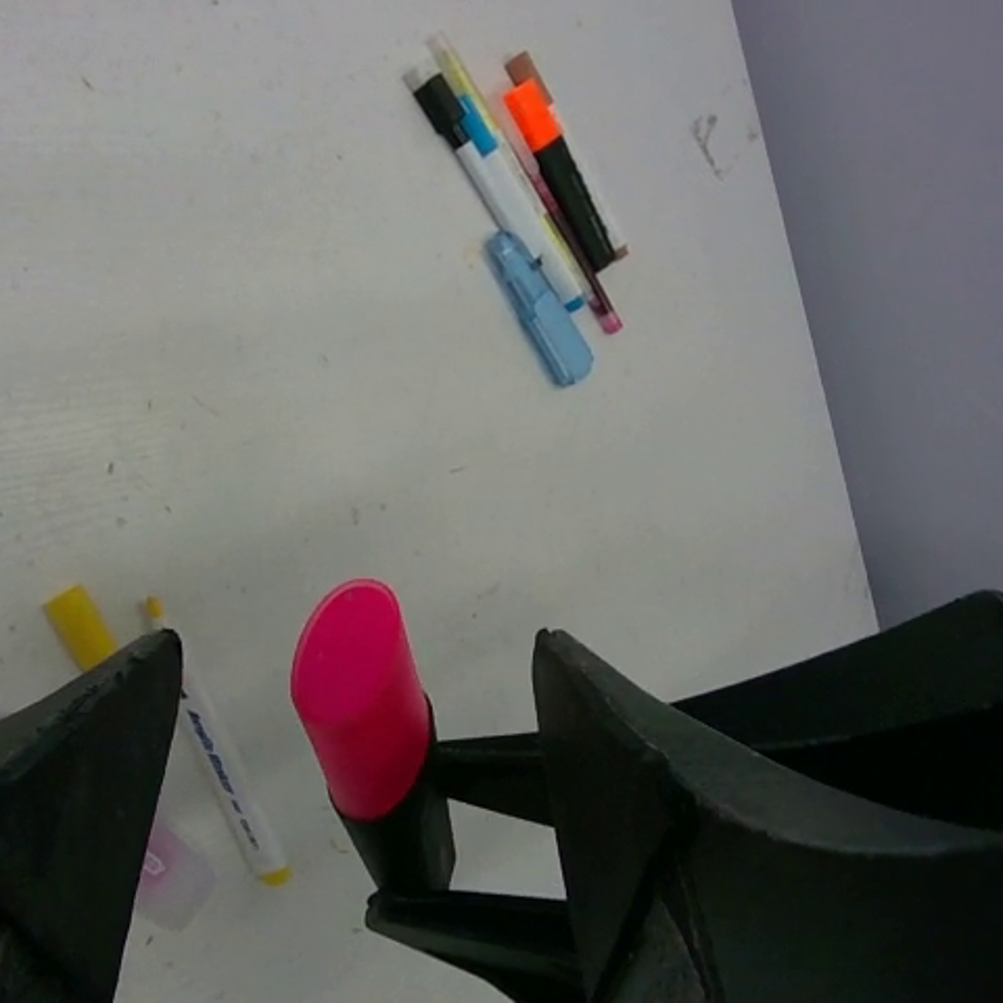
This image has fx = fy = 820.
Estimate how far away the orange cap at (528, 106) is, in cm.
40.4
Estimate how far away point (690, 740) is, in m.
0.093
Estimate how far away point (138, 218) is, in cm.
29.2
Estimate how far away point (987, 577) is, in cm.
62.6
